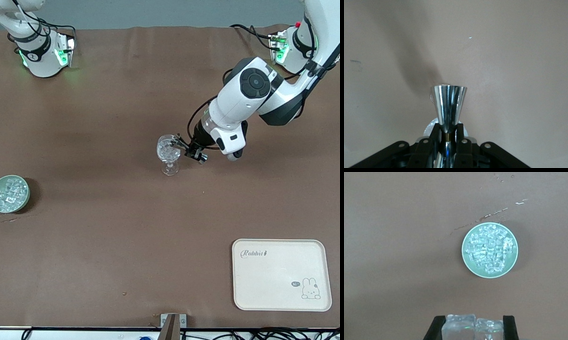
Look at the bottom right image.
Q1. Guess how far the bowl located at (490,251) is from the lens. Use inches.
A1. Approx. 23.2in

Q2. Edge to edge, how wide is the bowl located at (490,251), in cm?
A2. Approx. 13.7cm

